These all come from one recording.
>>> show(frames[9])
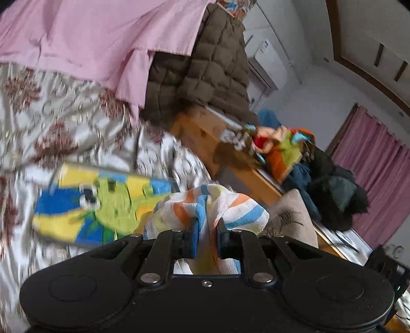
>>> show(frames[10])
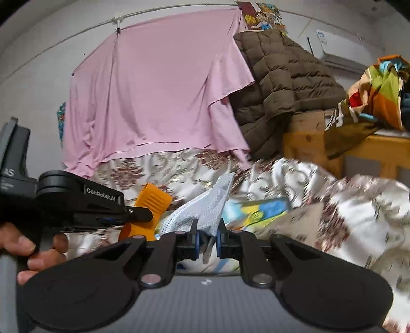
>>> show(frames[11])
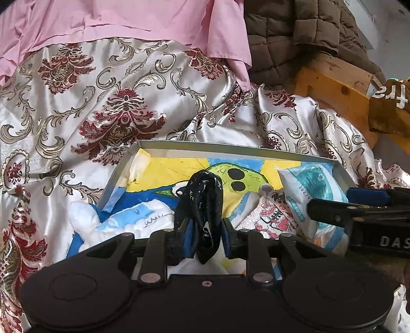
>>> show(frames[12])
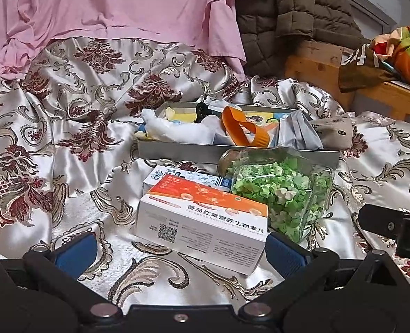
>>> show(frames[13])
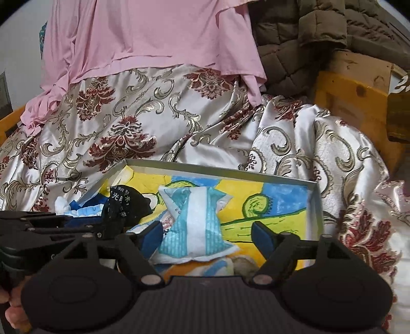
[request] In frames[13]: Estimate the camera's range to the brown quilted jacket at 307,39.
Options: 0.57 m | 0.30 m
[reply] 0.30 m
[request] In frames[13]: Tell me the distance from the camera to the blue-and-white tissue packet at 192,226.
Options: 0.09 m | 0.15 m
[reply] 0.15 m
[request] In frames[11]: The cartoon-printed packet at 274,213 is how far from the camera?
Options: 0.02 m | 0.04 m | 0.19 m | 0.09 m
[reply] 0.19 m
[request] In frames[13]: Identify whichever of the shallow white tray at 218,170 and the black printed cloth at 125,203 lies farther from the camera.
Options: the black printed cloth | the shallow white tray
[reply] the shallow white tray
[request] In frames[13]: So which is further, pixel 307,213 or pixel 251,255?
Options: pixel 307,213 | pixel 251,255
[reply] pixel 307,213
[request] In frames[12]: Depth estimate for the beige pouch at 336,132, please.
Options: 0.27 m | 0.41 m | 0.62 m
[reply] 0.41 m
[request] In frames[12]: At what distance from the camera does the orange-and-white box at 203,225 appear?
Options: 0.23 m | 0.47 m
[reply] 0.23 m
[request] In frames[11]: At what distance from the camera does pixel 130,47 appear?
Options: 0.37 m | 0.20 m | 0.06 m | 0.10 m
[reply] 0.37 m
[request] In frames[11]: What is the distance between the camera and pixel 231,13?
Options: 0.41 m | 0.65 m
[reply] 0.41 m
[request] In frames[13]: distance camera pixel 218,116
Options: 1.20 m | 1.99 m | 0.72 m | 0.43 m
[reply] 0.43 m
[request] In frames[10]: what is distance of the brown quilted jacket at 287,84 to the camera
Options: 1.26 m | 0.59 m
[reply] 0.59 m
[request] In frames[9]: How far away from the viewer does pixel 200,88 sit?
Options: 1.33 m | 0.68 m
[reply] 0.68 m
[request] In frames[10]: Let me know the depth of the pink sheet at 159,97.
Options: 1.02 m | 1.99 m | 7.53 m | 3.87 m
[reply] 1.02 m
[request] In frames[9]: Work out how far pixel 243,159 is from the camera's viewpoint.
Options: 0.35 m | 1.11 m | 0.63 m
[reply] 0.63 m
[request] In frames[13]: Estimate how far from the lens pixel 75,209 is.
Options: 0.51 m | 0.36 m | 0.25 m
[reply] 0.25 m
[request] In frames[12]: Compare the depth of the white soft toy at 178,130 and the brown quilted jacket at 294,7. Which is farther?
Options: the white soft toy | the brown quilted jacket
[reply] the brown quilted jacket
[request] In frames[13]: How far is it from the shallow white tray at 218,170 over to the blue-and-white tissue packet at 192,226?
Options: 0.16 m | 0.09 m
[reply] 0.16 m
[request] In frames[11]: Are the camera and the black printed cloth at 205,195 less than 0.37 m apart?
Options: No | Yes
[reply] Yes
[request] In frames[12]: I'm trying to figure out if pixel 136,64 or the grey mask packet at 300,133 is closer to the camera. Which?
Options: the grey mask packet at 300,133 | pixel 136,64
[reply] the grey mask packet at 300,133
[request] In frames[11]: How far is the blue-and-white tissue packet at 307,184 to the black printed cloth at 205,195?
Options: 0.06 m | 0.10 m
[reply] 0.10 m
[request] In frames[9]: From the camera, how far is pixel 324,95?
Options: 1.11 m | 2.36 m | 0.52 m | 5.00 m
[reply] 2.36 m
